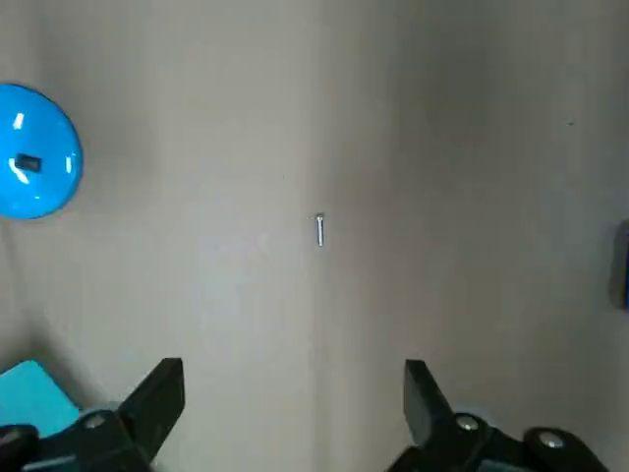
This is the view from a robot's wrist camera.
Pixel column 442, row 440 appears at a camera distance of 90 mm.
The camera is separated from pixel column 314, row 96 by 396 mm.
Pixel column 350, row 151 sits 408 mm from the camera.
